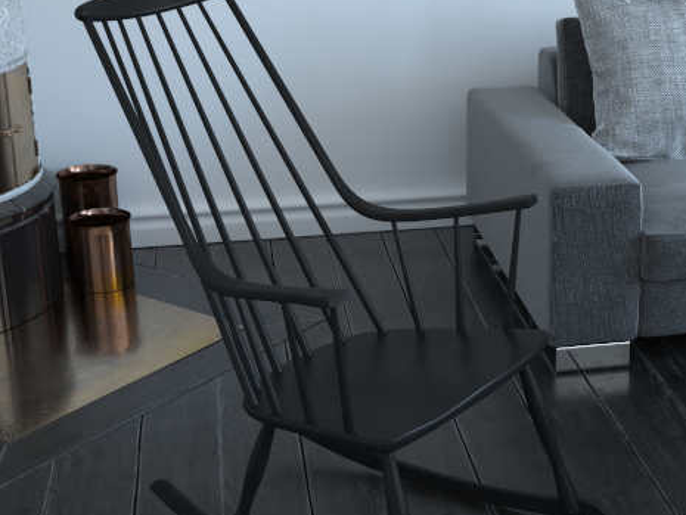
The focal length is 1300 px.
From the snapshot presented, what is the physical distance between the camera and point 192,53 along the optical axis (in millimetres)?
3916

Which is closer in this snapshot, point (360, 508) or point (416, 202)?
point (360, 508)

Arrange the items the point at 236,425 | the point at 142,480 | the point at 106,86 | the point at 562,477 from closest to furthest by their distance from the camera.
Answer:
the point at 562,477 < the point at 142,480 < the point at 236,425 < the point at 106,86

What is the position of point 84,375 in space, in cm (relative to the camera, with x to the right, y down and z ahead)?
(-62, 28, 324)

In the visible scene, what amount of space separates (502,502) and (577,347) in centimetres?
65

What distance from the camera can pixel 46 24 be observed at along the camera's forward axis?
384 cm

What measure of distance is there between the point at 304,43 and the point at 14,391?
139 centimetres

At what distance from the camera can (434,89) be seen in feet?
13.2

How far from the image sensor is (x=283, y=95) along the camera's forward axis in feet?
8.38

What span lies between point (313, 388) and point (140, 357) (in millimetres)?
1078

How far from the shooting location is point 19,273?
11.5 ft

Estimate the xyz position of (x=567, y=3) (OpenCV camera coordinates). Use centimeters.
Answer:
(70, -79, 398)

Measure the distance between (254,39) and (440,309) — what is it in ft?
4.00

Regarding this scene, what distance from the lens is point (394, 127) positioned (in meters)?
4.06

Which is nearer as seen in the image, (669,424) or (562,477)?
(562,477)

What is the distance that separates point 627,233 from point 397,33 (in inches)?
49.2

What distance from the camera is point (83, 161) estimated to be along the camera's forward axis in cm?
400

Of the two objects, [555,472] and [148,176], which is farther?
[148,176]

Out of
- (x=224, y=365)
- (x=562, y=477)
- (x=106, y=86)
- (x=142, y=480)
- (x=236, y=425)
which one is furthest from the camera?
(x=106, y=86)

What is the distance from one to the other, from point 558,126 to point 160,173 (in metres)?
1.46

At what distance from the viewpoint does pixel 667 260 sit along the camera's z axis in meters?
3.01

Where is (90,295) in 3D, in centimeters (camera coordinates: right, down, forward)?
(-70, 10, 373)

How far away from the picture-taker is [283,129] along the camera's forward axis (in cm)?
402
